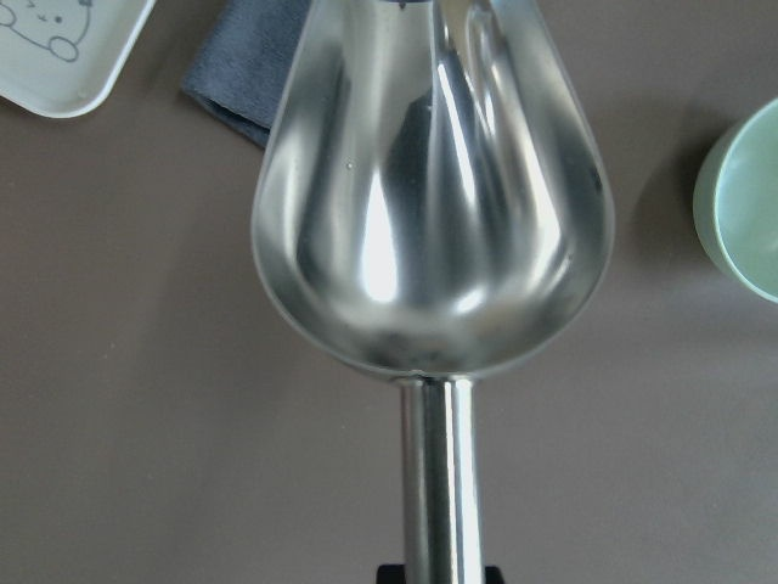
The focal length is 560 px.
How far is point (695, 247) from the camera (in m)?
0.388
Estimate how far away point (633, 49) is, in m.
0.364
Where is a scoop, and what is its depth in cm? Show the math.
Pixel: (433, 218)
Opposite edges: (269, 292), (592, 292)
Size in pixels = 592 − 269 = 323 px
True size ≈ 8.7 cm
Distance = focal length × true size ÷ size in pixels = 560 × 8.7 ÷ 323 = 15.1 cm
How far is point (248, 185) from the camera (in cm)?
35.7
